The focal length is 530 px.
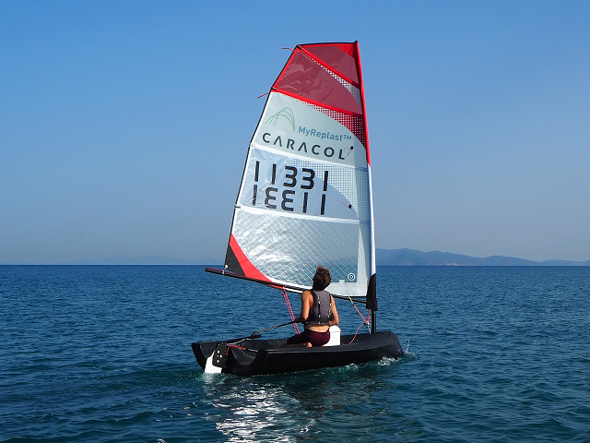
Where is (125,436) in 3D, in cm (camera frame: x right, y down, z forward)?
(-280, 354, 884)

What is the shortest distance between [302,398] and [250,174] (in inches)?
219

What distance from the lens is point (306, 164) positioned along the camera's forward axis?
45.4ft

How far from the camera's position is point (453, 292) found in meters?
54.9

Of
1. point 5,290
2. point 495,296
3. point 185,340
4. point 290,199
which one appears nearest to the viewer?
point 290,199

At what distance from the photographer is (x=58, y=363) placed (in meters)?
15.0

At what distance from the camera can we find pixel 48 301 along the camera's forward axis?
129ft

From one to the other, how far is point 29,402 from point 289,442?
5.71m

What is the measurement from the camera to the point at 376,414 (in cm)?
1018

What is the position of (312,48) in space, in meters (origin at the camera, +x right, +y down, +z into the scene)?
(0.45, -4.34, 13.43)

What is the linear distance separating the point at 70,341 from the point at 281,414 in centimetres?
1207

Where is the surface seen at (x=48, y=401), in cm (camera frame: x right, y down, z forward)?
(-503, 365, 1090)

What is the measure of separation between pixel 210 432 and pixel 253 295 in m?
38.8

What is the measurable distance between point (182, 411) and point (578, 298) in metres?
40.7

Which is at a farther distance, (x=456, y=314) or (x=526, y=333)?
(x=456, y=314)

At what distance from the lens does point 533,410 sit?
10477 mm

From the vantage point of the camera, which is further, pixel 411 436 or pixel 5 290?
pixel 5 290

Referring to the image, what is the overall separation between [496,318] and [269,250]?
17762mm

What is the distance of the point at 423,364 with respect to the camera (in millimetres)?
15071

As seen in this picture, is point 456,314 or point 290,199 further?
point 456,314

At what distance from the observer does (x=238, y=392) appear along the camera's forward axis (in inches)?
449

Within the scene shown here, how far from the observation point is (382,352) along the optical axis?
44.9 feet

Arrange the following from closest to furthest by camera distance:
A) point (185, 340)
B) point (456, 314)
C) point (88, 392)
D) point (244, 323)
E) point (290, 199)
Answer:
1. point (88, 392)
2. point (290, 199)
3. point (185, 340)
4. point (244, 323)
5. point (456, 314)
